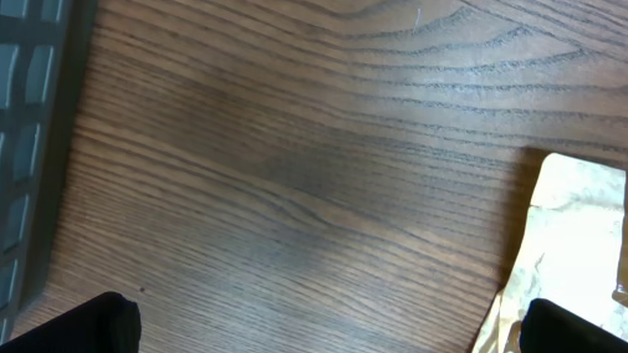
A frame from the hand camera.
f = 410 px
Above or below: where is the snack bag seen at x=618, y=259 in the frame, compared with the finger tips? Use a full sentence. The snack bag seen at x=618, y=259 appears above the finger tips in the frame.
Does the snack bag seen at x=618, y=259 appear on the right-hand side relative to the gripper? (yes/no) yes
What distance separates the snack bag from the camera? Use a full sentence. From the look of it, the snack bag is 8.5 in from the camera.
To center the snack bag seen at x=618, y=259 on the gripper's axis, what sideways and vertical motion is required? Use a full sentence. The alignment correction needed for the snack bag seen at x=618, y=259 in gripper coordinates is 6.2 in to the right and 2.5 in down.
